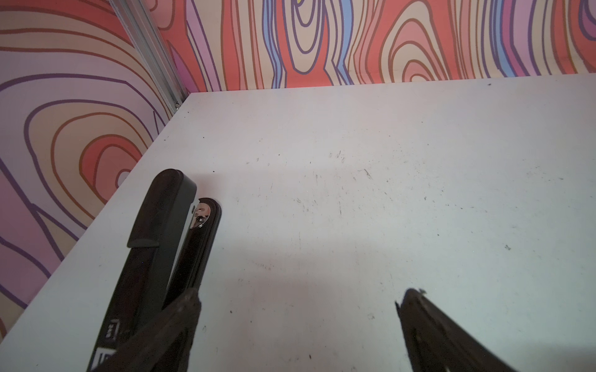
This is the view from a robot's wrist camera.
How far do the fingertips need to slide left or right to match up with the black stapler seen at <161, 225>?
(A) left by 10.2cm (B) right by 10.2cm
(A) left by 10.2cm
